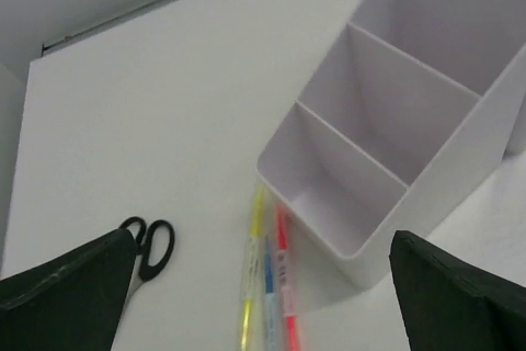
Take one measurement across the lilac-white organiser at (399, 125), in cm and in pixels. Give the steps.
Physical span ≈ 13.4 cm
Edge pixels: (325, 57), (494, 168)
Apparent span = √((494 - 325)² + (168 - 57)²) = 202 px
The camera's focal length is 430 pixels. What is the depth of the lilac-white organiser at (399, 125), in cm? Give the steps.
Depth = focal length × physical span / apparent span = 430 × 13.4 / 202 = 28.5 cm
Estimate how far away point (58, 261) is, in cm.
11.2
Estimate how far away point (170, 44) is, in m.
0.48
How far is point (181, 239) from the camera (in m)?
0.35
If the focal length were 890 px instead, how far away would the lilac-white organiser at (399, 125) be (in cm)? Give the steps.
Depth = focal length × physical span / apparent span = 890 × 13.4 / 202 = 59.0 cm
